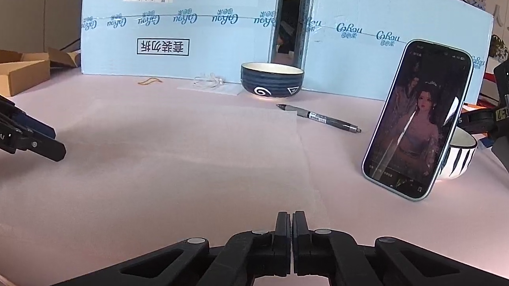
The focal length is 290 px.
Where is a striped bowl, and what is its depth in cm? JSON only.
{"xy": [463, 145], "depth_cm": 27.2}
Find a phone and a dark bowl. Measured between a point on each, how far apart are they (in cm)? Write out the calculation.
Phone: pixel (406, 152), depth ≈ 25.7 cm
Dark bowl: pixel (262, 79), depth ≈ 47.0 cm
Offset in the image plane ≈ 19.0 cm
Depth offset = 47.0 - 25.7 = 21.3 cm
Total distance = sqrt(offset in the image plane^2 + depth offset^2) = sqrt(19.0^2 + 21.3^2) = 28.5 cm
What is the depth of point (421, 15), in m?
0.55
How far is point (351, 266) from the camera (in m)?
0.07
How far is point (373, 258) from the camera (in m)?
0.08
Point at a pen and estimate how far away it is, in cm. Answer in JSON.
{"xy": [338, 124], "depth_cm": 40.8}
